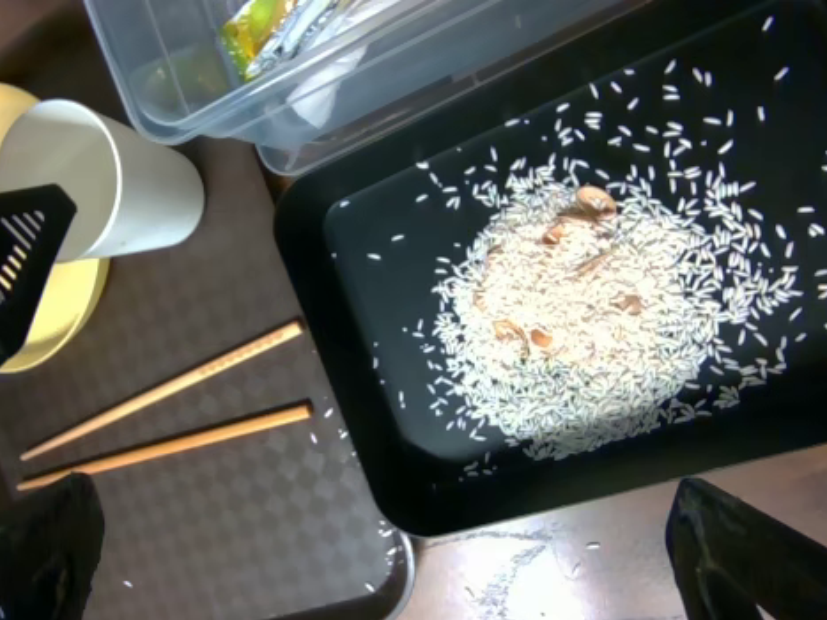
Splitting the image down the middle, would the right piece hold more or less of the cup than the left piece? less
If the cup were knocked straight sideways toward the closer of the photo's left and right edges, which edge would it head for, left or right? left
